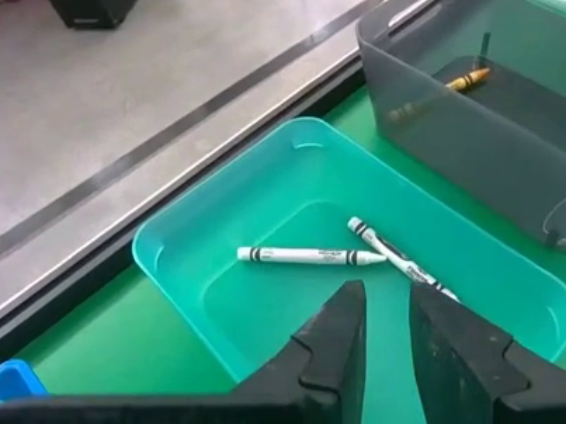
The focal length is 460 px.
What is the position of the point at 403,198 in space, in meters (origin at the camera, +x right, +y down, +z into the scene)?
(0.066, -0.007, 0.241)

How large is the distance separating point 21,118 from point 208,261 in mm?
1956

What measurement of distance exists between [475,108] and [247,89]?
162.8 cm

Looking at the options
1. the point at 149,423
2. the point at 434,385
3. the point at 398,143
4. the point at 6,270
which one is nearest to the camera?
the point at 149,423

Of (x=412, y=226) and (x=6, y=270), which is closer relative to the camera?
(x=412, y=226)

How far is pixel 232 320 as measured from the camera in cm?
27.6

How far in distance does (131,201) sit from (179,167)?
0.618 ft

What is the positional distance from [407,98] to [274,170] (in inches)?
3.68

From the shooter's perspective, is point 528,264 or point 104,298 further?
point 104,298

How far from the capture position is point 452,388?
0.232 ft

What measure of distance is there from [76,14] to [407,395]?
242.7cm

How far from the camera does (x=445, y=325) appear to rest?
7.7 cm

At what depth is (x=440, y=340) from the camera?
76mm

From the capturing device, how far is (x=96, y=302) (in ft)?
1.000

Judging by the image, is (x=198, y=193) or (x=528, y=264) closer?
(x=528, y=264)

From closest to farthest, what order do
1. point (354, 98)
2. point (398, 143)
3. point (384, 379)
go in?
1. point (384, 379)
2. point (398, 143)
3. point (354, 98)

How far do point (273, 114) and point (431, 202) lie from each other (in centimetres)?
16.8

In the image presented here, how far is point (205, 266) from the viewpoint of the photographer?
0.946ft

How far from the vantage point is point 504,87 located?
0.341 meters

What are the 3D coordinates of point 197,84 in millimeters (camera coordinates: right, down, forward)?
(-329, -500, 1866)

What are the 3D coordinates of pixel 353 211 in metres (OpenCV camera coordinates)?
(0.047, 0.000, 0.296)

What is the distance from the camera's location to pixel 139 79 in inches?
77.00

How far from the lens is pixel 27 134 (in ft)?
6.158
